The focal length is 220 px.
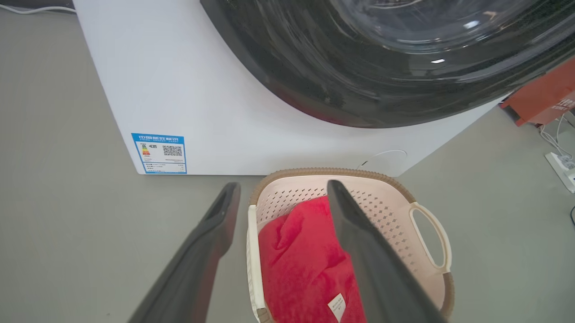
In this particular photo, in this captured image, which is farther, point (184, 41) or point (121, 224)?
point (121, 224)

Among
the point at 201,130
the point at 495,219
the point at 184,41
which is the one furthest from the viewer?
the point at 495,219

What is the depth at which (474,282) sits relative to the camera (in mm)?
446

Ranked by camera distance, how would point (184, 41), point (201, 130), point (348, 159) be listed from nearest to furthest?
point (184, 41) < point (201, 130) < point (348, 159)

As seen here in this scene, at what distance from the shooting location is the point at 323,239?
0.336 meters

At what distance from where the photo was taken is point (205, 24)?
18.4 cm

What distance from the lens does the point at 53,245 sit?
0.282 metres

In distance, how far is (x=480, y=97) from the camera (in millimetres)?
267

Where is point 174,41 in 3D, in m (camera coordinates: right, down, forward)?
(-0.099, -0.105, 0.192)

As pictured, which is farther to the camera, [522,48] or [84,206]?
[84,206]

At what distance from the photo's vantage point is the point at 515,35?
8.80 inches

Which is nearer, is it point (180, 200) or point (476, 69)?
point (476, 69)

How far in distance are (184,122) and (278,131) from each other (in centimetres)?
12.3

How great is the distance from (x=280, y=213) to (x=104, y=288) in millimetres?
258

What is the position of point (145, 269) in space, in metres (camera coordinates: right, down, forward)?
(-0.196, 0.159, 0.298)

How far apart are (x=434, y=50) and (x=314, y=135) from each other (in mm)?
178

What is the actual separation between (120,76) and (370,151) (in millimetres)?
383

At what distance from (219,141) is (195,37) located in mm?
148

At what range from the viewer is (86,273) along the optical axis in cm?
27.9

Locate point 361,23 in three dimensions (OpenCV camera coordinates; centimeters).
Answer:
(7.0, -12.3, 19.6)

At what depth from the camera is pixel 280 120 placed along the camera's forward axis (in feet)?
0.966

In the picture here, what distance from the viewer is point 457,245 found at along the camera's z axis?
0.489 metres

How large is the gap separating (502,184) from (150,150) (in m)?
0.966
